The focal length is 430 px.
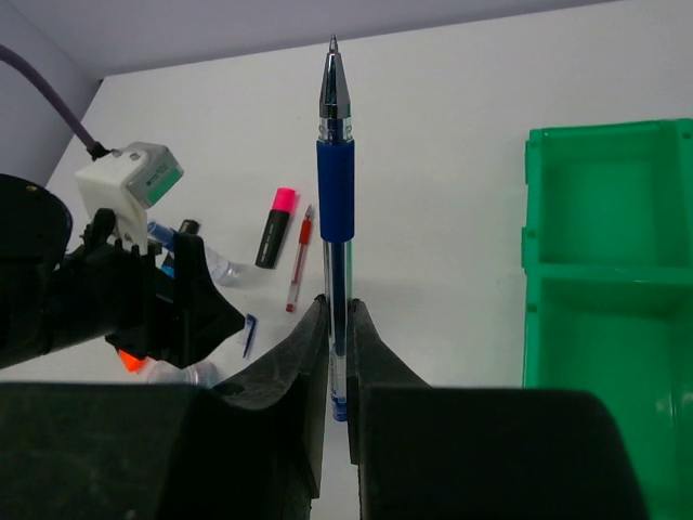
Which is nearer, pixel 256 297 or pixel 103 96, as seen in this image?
pixel 256 297

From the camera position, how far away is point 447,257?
44.2 centimetres

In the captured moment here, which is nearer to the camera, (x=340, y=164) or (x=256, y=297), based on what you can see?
(x=340, y=164)

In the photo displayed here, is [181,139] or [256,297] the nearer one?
[256,297]

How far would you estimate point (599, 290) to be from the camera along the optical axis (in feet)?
1.061

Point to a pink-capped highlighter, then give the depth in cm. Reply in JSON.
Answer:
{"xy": [276, 228], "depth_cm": 51.8}

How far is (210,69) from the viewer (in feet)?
2.390

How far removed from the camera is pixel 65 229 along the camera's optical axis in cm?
21.2

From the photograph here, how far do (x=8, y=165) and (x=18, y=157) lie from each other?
0.023 meters

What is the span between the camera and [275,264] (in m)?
0.512

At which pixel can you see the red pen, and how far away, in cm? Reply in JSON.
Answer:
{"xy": [298, 261], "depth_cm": 49.9}

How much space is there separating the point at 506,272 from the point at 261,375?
371 millimetres

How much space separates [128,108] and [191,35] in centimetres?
18.1

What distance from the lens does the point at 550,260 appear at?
40.3cm

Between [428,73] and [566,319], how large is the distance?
36.2 centimetres

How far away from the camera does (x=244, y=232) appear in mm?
550

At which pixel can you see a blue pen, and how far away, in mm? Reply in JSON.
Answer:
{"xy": [337, 184], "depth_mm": 121}

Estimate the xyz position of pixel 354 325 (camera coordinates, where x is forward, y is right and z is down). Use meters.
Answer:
(0.118, 0.000, 0.019)

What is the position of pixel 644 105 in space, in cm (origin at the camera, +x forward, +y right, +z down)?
(43.9, 30.2, -15.8)

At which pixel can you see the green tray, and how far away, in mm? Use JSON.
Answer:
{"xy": [603, 272], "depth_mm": 306}

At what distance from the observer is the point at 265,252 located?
50.9 cm
